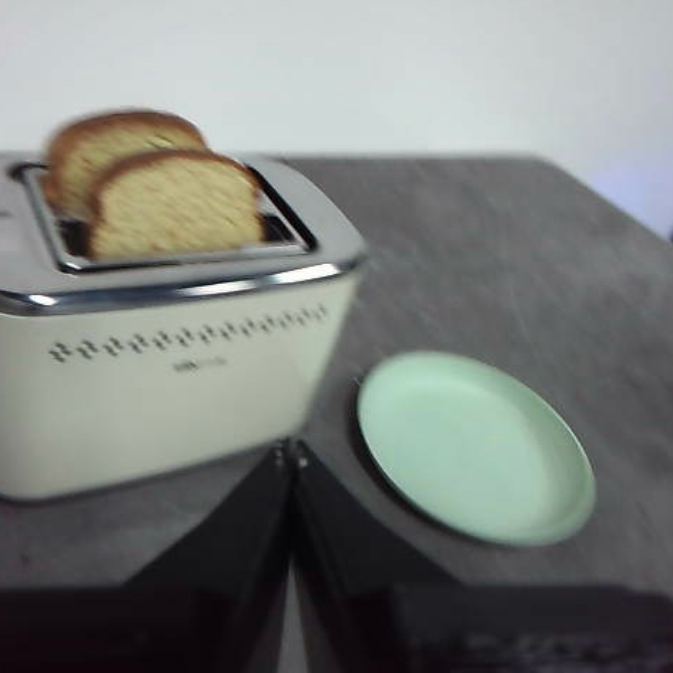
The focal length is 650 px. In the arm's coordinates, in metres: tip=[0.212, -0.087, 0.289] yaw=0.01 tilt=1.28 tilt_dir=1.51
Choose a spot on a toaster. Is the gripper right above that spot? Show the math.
Toaster: pixel (97, 374)
Where the gripper would land: below the image
Error right in the image ≈ -0.074 m
Error up in the image ≈ 0.179 m
Image right, in the arm's axes = (cos(yaw), sin(yaw)) = (cos(0.01), sin(0.01)) = (1.000, 0.010)
Image up, in the arm's axes = (-sin(yaw), cos(yaw)) = (-0.010, 1.000)
Move = error right · image right + error up · image up = -0.074 · (1.000, 0.010) + 0.179 · (-0.010, 1.000) = (-0.076, 0.178) m
Target = tip + move = (0.212, -0.087) + (-0.076, 0.178) = (0.136, 0.091) m
Distance to move = √((-0.076)² + 0.178²) = 0.194 m
Lined up (within 0.02 m)? 0.194 ≥ 0.02, so no
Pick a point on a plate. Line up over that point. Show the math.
Plate: pixel (465, 441)
Where the gripper would land: below the image
Error right in the image ≈ 0.211 m
Error up in the image ≈ 0.289 m
Image right, in the arm's axes = (cos(yaw), sin(yaw)) = (cos(0.01), sin(0.01)) = (1.000, 0.010)
Image up, in the arm's axes = (-sin(yaw), cos(yaw)) = (-0.010, 1.000)
Move = error right · image right + error up · image up = 0.211 · (1.000, 0.010) + 0.289 · (-0.010, 1.000) = (0.208, 0.291) m
Target = tip + move = (0.212, -0.087) + (0.208, 0.291) = (0.420, 0.204) m
Distance to move = √(0.208² + 0.291²) = 0.358 m
Lined up to begin with (within 0.02 m)? 0.358 ≥ 0.02, so no
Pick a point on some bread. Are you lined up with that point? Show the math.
Bread: pixel (90, 144)
Where the gripper would land: below the image
Error right in the image ≈ -0.102 m
Error up in the image ≈ 0.274 m
Image right, in the arm's axes = (cos(yaw), sin(yaw)) = (cos(0.01), sin(0.01)) = (1.000, 0.010)
Image up, in the arm's axes = (-sin(yaw), cos(yaw)) = (-0.010, 1.000)
Move = error right · image right + error up · image up = -0.102 · (1.000, 0.010) + 0.274 · (-0.010, 1.000) = (-0.105, 0.273) m
Target = tip + move = (0.212, -0.087) + (-0.105, 0.273) = (0.107, 0.186) m
Distance to move = √((-0.105)² + 0.273²) = 0.292 m
Lined up (within 0.02 m)? 0.292 ≥ 0.02, so no
